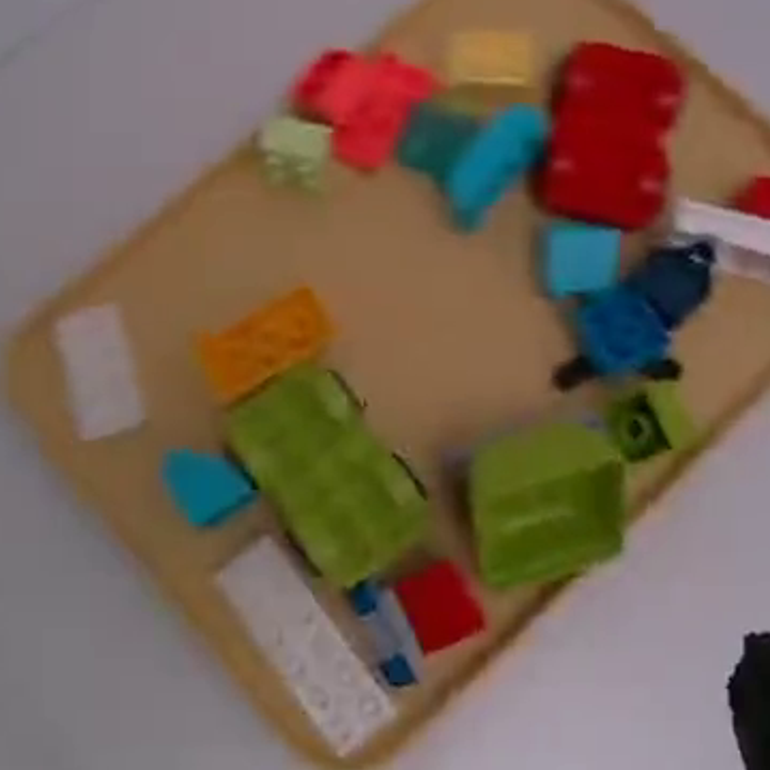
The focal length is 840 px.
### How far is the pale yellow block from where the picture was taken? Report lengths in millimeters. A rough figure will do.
430

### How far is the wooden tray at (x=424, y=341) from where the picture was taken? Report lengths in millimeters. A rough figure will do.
411

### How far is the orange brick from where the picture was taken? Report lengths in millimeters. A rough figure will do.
391

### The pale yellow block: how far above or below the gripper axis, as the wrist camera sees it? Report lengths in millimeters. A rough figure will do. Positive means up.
31

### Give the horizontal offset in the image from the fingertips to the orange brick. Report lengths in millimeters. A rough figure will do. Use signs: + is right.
-32

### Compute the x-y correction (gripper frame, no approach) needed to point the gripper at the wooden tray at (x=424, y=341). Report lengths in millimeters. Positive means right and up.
[45, -91]

